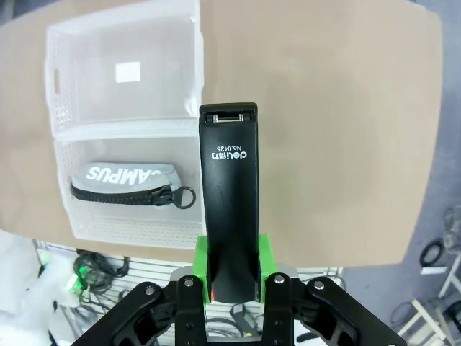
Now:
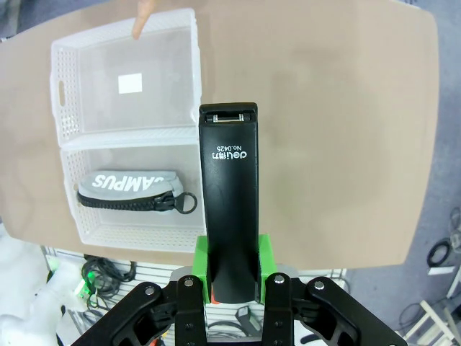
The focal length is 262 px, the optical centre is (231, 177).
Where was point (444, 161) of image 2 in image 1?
[440, 162]
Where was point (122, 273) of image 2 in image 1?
[115, 268]
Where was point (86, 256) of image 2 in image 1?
[78, 250]
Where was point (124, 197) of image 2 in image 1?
[119, 190]
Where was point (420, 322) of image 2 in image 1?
[411, 321]
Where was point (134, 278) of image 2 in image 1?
[127, 273]
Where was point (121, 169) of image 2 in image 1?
[116, 161]
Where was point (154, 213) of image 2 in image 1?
[151, 208]
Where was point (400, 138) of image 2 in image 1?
[403, 136]
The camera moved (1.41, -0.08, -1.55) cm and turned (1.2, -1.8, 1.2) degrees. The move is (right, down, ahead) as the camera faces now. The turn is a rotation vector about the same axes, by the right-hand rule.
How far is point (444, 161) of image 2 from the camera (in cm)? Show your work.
Same point in image 1: (440, 162)
Lens distortion: too large to triangulate
Depth by eye ≈ 132.3 cm
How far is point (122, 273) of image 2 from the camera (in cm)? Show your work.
Same point in image 1: (115, 268)
Lens distortion: too large to triangulate
Depth by eye ≈ 77.5 cm
